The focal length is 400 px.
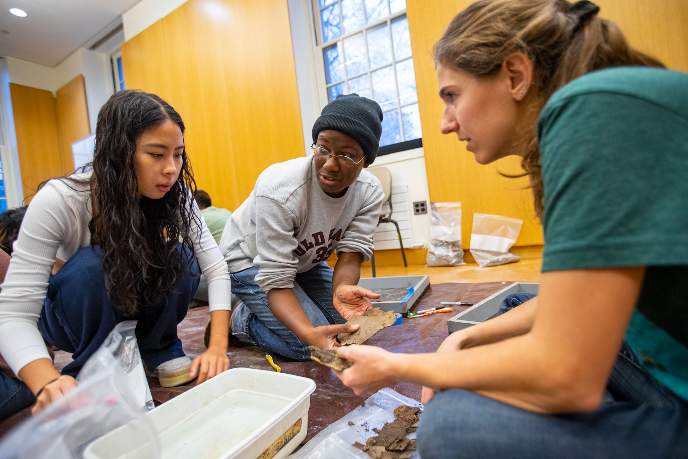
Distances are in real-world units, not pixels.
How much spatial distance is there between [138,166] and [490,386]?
1168 mm

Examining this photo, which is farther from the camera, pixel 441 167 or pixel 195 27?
pixel 195 27

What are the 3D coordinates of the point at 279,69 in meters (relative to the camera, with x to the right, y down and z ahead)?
(-0.67, -1.68, 4.15)

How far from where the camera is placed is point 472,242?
11.0ft

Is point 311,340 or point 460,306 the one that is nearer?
point 311,340

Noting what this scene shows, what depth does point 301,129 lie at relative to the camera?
4.07 metres

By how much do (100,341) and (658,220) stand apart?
1.42 metres

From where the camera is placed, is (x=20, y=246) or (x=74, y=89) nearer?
(x=20, y=246)

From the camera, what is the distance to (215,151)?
4922 millimetres

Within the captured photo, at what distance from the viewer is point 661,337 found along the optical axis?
0.54 meters

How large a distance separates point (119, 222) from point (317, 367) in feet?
2.70

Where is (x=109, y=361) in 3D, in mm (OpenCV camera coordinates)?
(-572, 322, 966)

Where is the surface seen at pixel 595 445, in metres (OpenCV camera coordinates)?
(0.32, 0.28, 0.51)

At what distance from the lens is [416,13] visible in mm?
3459

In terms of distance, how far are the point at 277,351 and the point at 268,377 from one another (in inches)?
20.3

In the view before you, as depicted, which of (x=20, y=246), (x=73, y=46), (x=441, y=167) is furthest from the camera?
(x=73, y=46)

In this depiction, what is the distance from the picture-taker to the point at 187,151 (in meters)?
5.20

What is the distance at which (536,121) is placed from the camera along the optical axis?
645 mm

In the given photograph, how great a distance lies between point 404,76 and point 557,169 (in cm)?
363

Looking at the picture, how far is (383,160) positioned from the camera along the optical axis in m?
3.86

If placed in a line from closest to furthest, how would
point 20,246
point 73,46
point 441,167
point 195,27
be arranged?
point 20,246 → point 441,167 → point 195,27 → point 73,46

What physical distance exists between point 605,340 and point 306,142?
3.88 meters

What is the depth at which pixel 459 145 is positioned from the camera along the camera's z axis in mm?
3389
